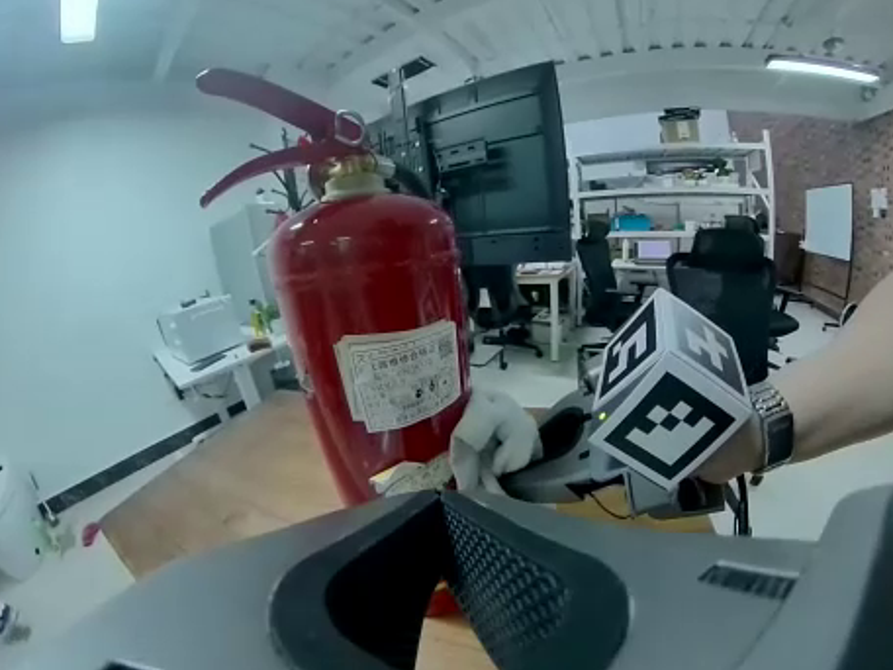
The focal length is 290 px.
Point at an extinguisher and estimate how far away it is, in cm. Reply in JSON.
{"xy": [371, 355], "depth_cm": 15.6}
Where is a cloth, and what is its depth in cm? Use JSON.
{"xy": [496, 433], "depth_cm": 22.3}
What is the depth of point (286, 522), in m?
0.39
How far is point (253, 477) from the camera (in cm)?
49.1
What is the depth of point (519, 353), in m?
2.69
